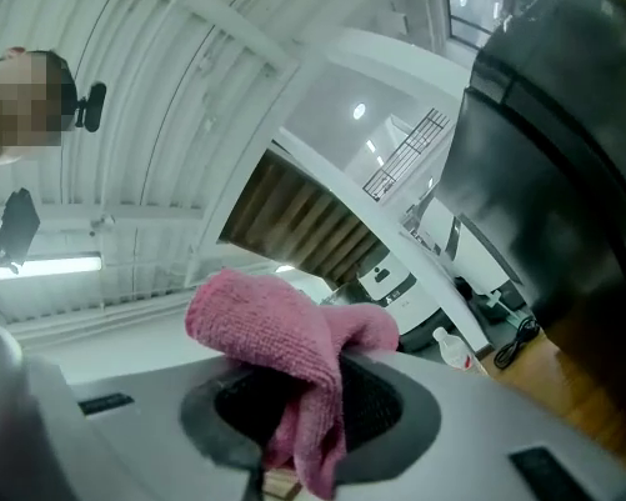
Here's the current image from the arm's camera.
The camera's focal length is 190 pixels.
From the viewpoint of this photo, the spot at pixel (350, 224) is 2.82m away.
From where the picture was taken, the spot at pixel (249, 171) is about 1.77m away.
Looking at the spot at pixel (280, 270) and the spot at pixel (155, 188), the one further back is the spot at pixel (280, 270).
